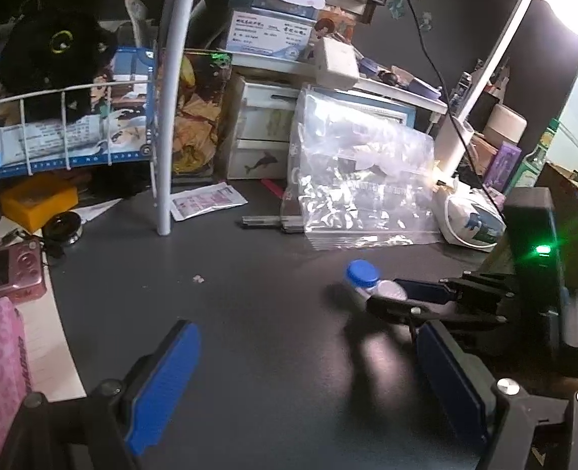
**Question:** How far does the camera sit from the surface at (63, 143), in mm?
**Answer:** ~188 mm

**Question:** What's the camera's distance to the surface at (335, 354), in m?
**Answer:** ~0.221 m

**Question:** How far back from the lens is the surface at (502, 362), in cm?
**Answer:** ~13.3 cm

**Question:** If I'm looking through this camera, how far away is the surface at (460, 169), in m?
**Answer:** ~0.533 m

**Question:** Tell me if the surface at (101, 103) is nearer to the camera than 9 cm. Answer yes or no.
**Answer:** no

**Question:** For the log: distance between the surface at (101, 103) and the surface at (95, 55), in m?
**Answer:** ~0.043 m

